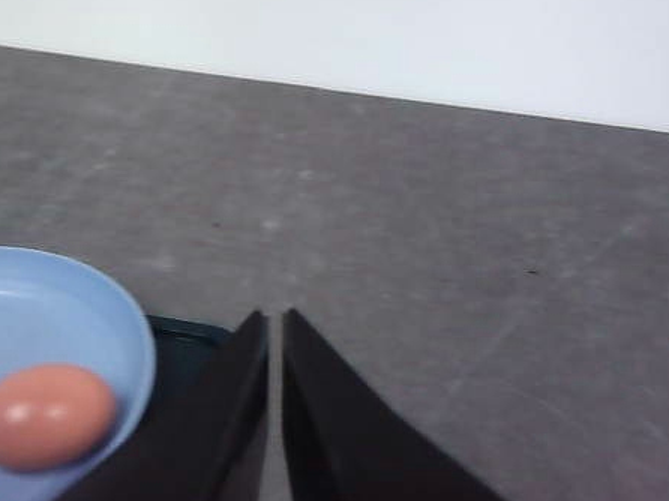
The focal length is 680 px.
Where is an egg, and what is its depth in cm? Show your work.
Pixel: (44, 416)
Opposite edges: (27, 369), (58, 463)
Size in pixels = sqrt((58 - 27)^2 + (463 - 369)^2) = 99 px
Real size ≈ 4.2 cm
Distance from the camera = focal length * real size / size in pixels = 680 * 4.2 / 99 = 28.8 cm
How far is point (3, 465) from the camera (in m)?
0.284
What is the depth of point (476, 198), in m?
0.560
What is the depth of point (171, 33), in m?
0.738
